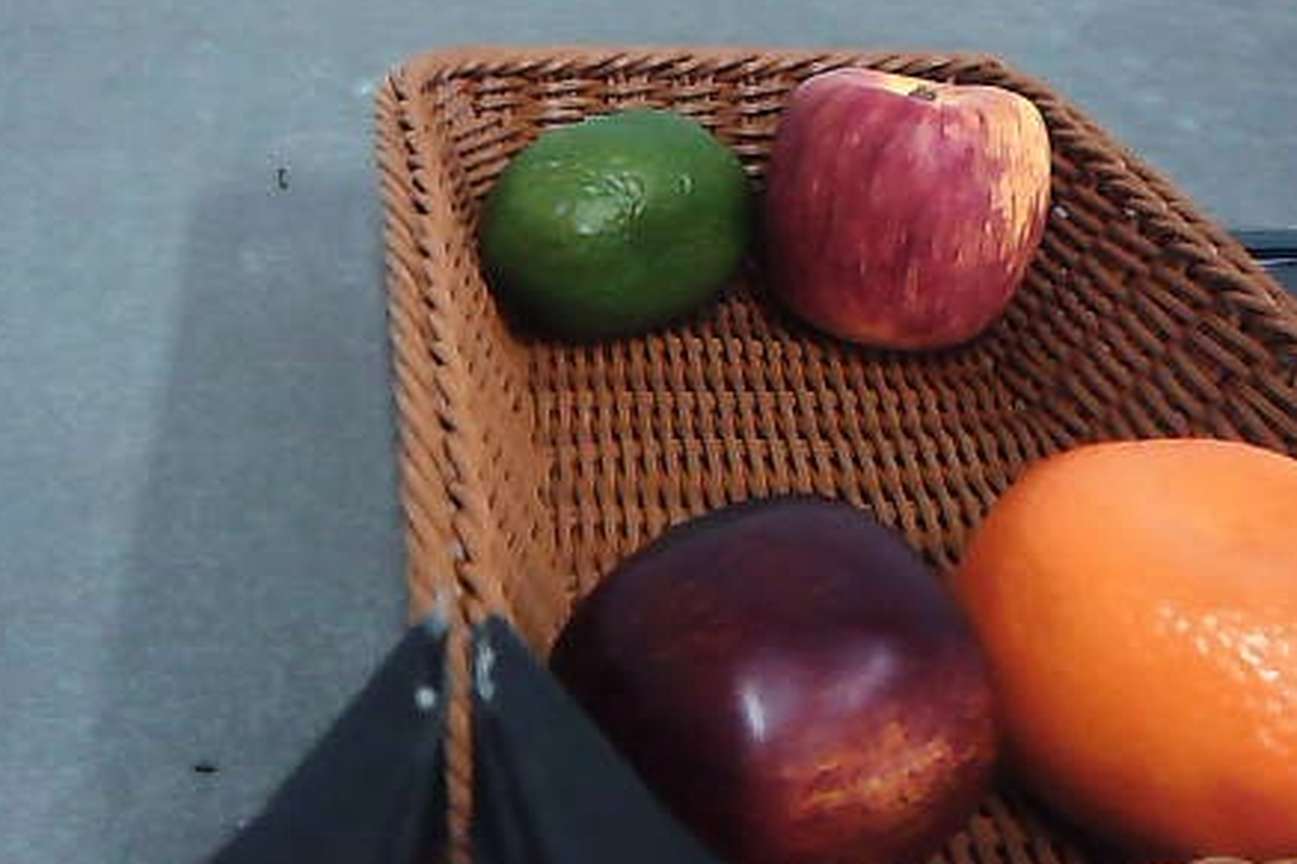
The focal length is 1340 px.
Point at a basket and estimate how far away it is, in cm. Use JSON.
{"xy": [547, 455], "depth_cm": 32.2}
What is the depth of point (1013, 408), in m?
0.35
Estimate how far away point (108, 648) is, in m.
0.28
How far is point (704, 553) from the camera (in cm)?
20.9
